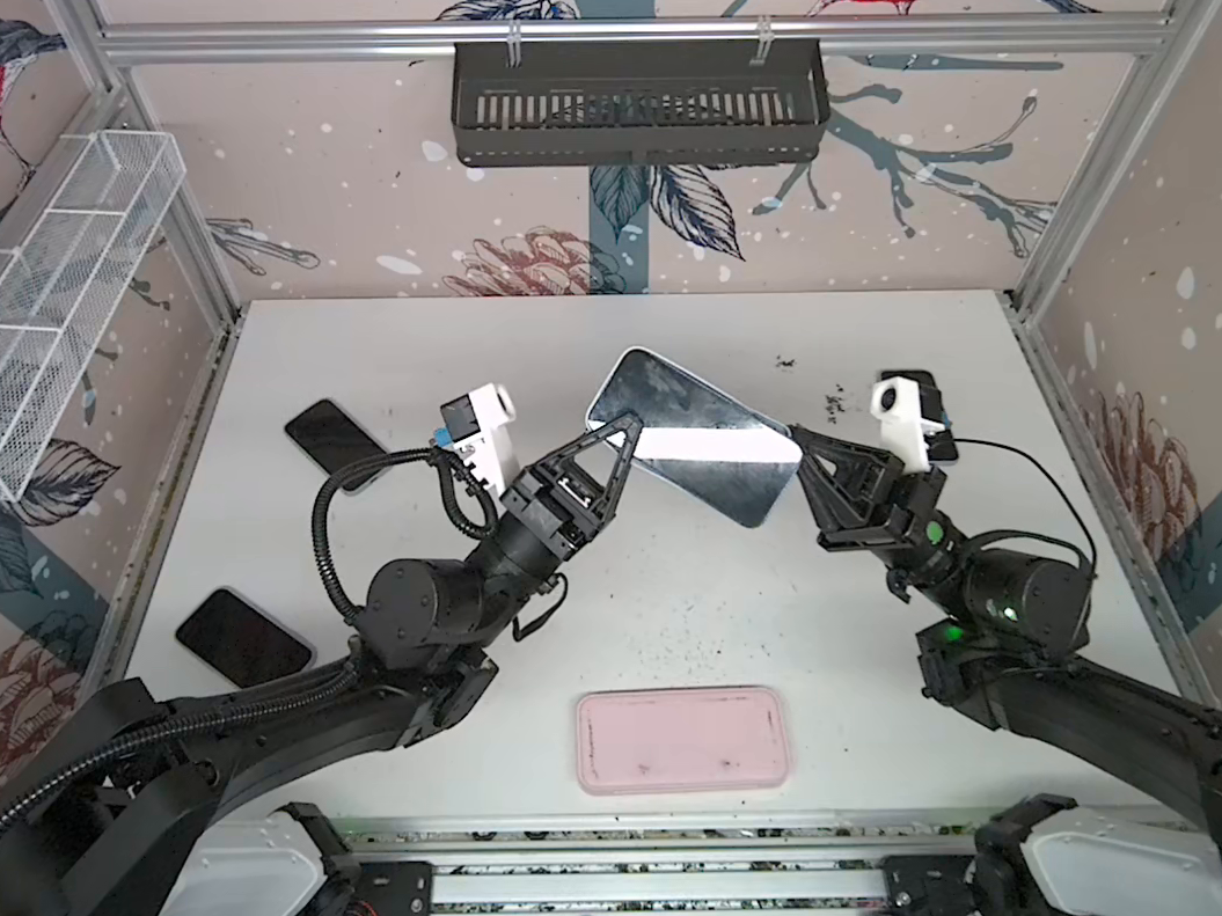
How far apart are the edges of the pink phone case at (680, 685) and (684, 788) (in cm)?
9.3
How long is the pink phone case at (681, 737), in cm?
20.5
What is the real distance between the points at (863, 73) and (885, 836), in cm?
84.6
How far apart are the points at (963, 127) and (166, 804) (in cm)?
110.3
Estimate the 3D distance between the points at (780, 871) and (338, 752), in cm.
46.1
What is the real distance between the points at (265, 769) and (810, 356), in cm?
90.2
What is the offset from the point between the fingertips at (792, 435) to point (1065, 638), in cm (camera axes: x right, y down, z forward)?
17.0, 13.3, -6.0
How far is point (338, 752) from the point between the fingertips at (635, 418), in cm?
29.7
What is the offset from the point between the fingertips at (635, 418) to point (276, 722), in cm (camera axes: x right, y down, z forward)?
-21.9, 17.3, -11.3
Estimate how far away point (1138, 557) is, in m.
1.029
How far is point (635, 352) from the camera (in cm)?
60.9
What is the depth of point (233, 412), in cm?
113.8
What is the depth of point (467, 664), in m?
0.610
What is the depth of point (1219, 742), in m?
0.474
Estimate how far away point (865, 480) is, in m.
0.632
